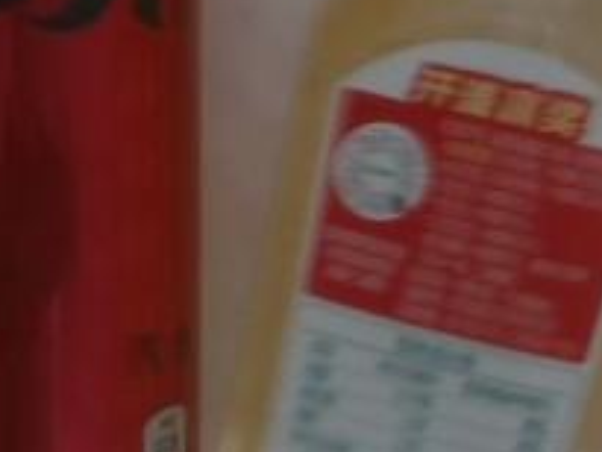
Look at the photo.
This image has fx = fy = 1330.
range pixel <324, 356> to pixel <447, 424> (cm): 2.2
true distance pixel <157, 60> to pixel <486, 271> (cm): 5.7
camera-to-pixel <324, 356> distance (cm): 20.5
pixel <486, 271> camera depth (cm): 20.1
